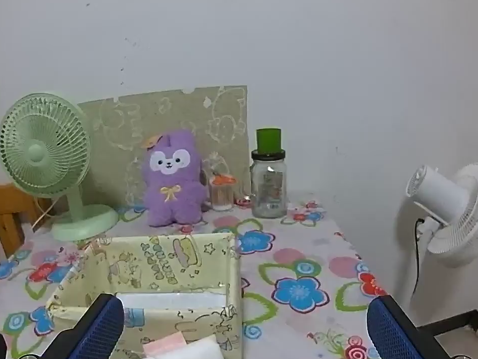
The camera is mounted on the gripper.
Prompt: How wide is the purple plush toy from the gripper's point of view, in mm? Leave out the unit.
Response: 125

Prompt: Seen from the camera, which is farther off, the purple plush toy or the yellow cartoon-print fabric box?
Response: purple plush toy

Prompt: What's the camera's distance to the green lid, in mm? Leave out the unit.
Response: 611

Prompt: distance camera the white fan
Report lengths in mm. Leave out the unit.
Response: 621

